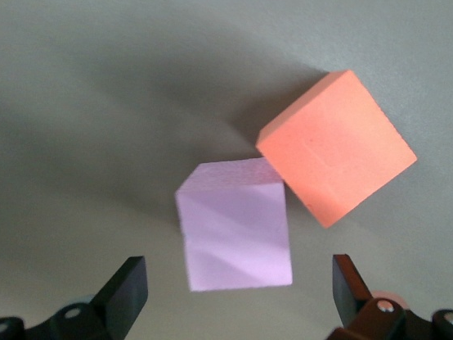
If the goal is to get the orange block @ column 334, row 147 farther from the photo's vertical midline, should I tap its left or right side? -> Left
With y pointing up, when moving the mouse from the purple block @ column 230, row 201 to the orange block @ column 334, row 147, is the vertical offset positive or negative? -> Positive
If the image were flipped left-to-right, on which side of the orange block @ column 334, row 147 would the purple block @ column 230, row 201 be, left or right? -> Right
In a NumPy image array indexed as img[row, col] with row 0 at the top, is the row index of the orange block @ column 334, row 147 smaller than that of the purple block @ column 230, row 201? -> Yes
